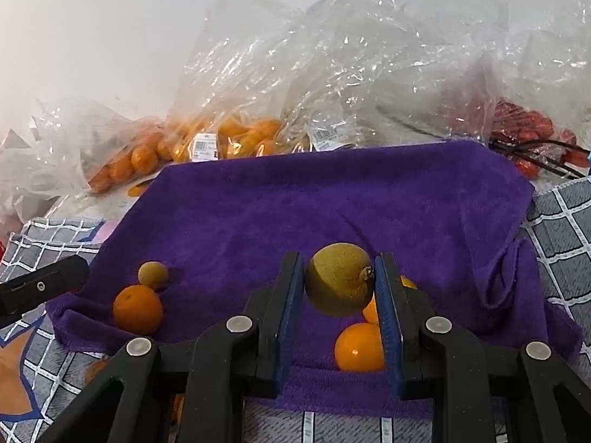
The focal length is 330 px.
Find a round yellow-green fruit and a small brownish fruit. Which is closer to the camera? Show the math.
Round yellow-green fruit: at (339, 286), depth ≈ 10.7 cm
Small brownish fruit: at (153, 275), depth ≈ 22.5 cm
Compare the depths: 10.7 < 22.5
Closer: round yellow-green fruit
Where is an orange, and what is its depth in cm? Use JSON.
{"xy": [137, 309], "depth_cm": 18.5}
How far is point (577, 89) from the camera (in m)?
0.30
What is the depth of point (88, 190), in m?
0.37
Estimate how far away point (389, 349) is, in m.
0.08
